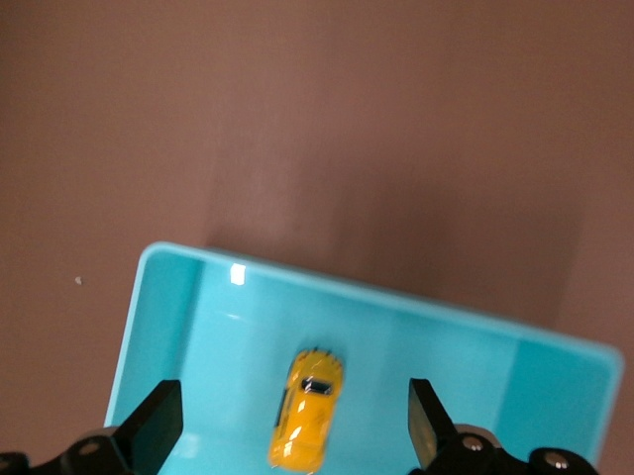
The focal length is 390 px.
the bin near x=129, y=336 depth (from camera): 9.4 inches
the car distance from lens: 12.0 inches
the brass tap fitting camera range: can't see any brass tap fitting
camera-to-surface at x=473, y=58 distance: 13.2 inches
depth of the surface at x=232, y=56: 12.9 inches
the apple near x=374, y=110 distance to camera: can't see any apple
